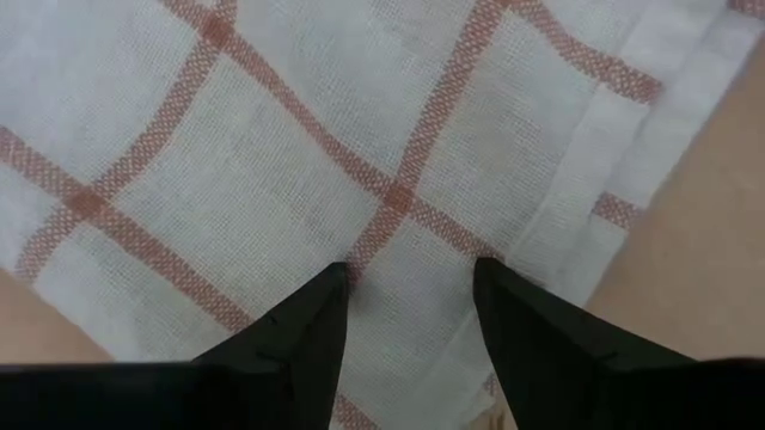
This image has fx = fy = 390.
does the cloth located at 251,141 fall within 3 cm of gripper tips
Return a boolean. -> false
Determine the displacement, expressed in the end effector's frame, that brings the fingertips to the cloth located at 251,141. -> 4.6 cm left / 3.8 cm up / 1.2 cm forward
